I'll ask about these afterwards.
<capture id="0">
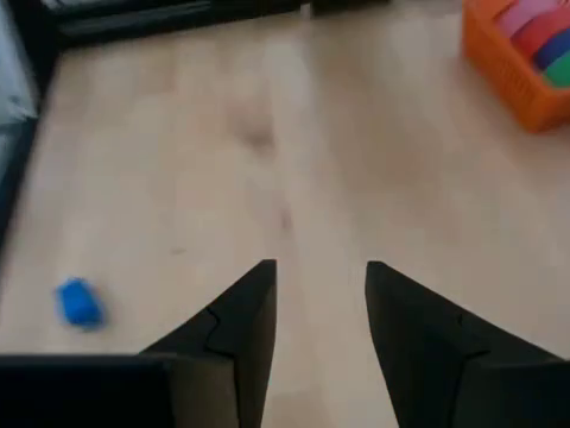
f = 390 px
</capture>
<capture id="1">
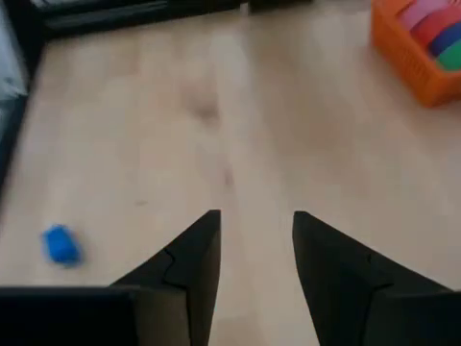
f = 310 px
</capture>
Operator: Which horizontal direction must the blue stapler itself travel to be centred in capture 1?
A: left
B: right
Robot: B
